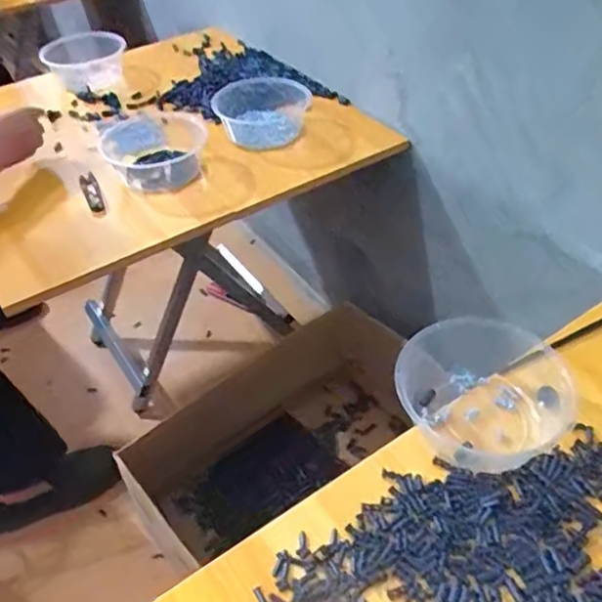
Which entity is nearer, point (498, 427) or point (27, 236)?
point (498, 427)

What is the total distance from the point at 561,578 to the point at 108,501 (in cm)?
81.7

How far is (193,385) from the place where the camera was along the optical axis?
4.172 feet

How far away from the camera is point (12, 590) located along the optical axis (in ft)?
3.16

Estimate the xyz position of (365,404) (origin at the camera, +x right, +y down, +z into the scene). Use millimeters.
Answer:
(119, 188, 1113)

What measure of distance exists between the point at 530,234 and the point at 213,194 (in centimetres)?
43.2

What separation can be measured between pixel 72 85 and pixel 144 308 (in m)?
0.49

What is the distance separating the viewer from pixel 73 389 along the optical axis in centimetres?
128.5

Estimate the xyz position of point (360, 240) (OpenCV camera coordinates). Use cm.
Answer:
(13.3, -13.5, 137.3)

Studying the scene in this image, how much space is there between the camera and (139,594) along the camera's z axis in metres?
1.00

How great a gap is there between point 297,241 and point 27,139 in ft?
2.03

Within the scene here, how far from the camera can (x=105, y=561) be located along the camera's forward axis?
3.258 feet

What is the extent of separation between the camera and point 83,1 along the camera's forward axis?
61.26 inches

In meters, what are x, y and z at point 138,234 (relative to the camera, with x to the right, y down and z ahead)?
(-0.262, -0.108, 0.982)

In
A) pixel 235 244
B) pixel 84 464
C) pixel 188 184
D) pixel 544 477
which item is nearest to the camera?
pixel 544 477

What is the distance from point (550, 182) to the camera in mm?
684

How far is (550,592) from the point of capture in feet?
1.41

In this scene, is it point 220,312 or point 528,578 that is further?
point 220,312

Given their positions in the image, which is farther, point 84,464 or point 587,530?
point 84,464

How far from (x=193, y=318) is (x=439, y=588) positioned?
37.46 inches

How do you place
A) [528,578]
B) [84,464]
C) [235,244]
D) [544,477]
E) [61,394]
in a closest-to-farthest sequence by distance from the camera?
[528,578], [544,477], [84,464], [61,394], [235,244]

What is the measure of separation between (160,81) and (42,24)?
0.85 meters

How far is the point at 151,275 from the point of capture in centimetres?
127.8
